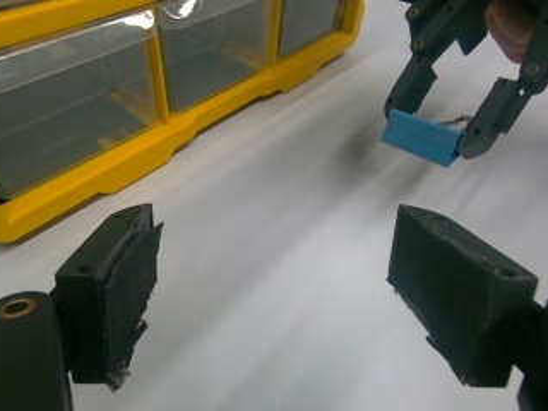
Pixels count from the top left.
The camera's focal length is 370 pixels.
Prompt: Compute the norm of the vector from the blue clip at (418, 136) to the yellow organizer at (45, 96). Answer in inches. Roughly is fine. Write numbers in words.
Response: Eight inches.

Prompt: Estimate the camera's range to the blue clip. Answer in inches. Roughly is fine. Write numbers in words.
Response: Eight inches.

